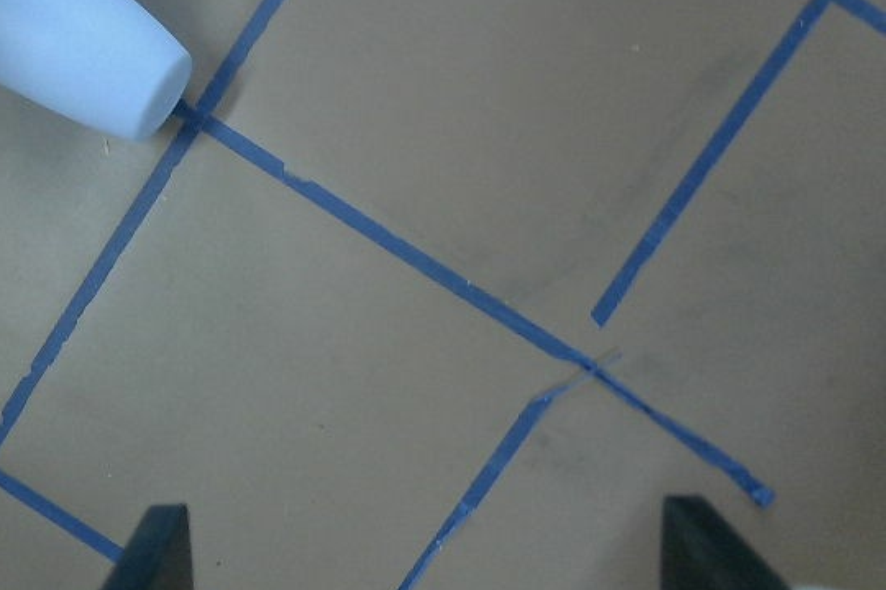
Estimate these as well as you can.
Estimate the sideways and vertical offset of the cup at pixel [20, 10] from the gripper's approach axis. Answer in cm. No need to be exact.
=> Left: 17 cm, up: 14 cm
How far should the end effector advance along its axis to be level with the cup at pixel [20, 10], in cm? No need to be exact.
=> 20 cm
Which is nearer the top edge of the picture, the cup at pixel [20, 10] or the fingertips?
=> The cup at pixel [20, 10]
